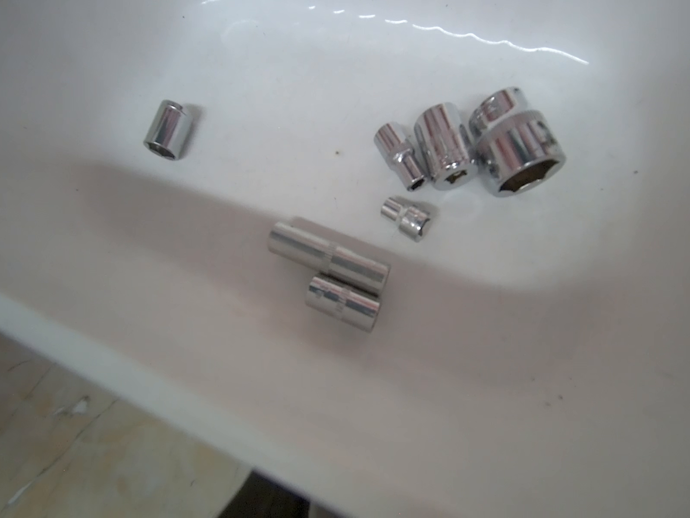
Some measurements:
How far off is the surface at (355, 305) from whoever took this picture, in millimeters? 99
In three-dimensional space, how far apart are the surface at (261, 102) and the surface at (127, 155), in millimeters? 69
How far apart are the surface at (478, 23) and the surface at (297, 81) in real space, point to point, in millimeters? 84
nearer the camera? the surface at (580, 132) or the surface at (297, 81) surface at (580, 132)
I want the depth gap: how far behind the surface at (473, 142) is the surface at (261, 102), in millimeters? 31
